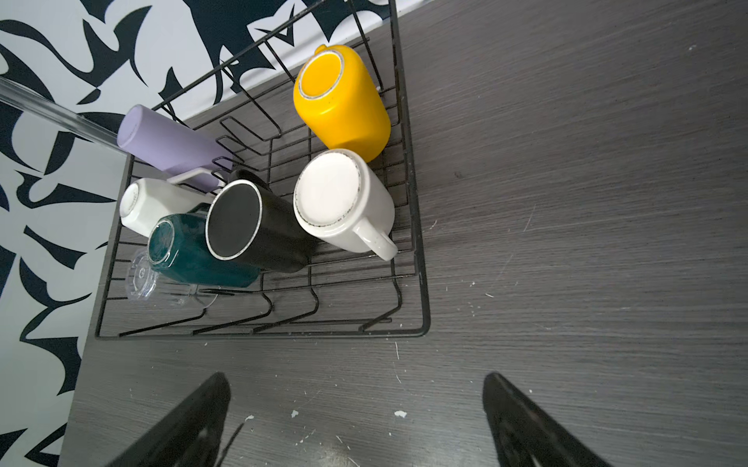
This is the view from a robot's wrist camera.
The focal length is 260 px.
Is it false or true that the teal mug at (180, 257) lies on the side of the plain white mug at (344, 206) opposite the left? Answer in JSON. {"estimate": "false"}
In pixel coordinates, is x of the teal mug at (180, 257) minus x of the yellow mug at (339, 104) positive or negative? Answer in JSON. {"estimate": "negative"}
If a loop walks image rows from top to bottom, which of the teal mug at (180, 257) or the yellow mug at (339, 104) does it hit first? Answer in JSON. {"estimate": "the yellow mug"}
